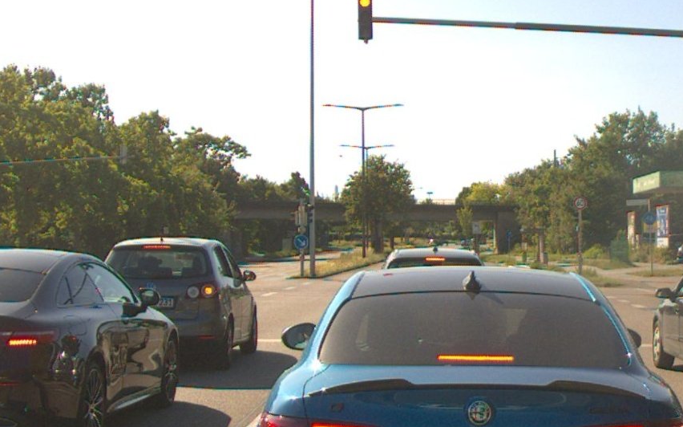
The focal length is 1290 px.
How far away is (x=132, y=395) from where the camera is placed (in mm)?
11090

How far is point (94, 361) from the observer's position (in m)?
9.77

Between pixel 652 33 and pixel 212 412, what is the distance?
1511 centimetres

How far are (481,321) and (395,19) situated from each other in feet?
67.6

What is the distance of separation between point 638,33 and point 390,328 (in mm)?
20548

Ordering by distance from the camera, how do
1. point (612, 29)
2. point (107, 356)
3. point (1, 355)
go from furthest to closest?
point (612, 29)
point (107, 356)
point (1, 355)

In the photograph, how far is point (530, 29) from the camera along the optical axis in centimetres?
2464

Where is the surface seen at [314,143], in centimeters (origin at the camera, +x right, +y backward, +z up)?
(-123, -6189, 315)

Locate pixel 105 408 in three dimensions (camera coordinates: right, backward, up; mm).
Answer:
(-1742, -9825, -1388)

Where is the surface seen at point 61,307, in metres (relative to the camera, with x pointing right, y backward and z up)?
(-1.98, -9.47, -0.64)

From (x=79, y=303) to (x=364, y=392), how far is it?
5.68m

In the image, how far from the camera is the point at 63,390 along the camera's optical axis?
9.08 metres

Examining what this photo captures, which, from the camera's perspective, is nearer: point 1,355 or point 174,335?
point 1,355

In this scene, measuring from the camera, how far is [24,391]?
8.80 metres

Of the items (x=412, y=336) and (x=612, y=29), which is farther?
(x=612, y=29)

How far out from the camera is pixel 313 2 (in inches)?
2441

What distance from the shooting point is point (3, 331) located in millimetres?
8869

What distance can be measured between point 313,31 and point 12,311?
2127 inches

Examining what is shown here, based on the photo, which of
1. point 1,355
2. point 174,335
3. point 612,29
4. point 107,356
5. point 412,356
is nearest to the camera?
point 412,356

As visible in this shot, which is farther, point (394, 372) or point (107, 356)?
point (107, 356)

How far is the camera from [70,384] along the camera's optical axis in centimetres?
893

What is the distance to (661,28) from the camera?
24376 mm

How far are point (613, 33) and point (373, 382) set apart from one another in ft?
68.1
